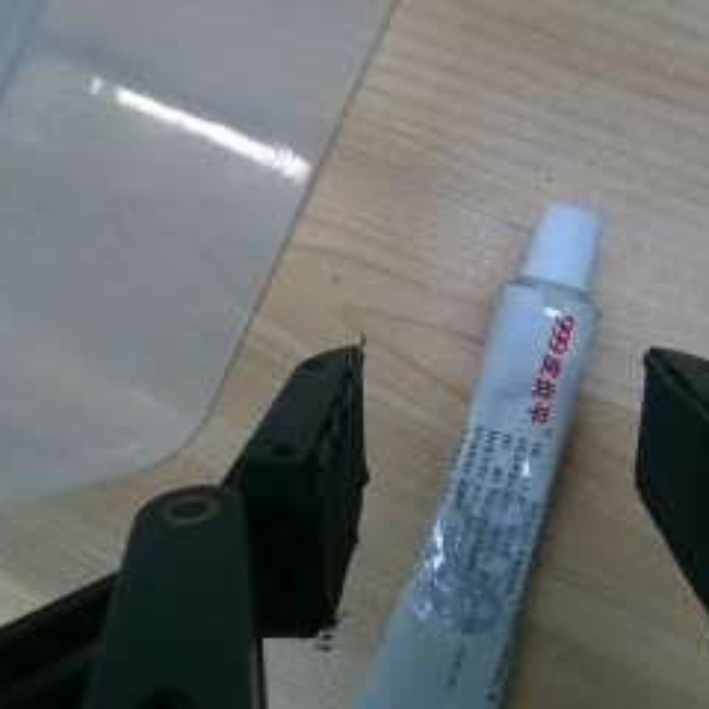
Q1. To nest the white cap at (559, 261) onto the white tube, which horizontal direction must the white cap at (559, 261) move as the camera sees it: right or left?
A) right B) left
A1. B) left

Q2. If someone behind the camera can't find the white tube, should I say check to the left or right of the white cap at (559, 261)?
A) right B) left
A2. B) left

